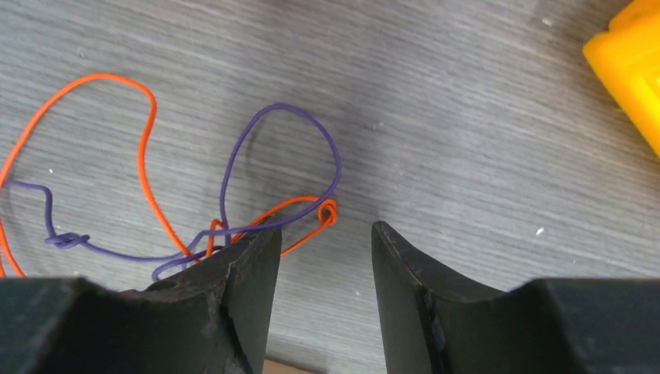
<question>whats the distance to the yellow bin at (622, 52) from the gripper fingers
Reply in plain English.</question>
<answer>Right now, the yellow bin is 0.119 m from the gripper tips.</answer>
